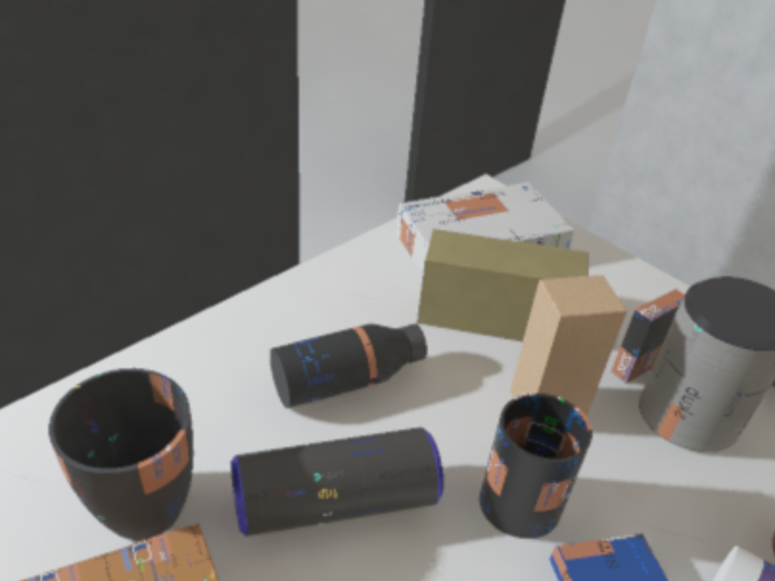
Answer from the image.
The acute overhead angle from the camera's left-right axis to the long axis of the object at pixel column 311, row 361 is 25°.
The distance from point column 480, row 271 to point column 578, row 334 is 11.7 cm.
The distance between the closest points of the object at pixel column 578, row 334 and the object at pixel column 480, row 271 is 4.3 cm.
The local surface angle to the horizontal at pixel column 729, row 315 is 0°.
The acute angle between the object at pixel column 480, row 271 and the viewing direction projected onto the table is 83°.
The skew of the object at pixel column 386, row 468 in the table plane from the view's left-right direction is 15°.
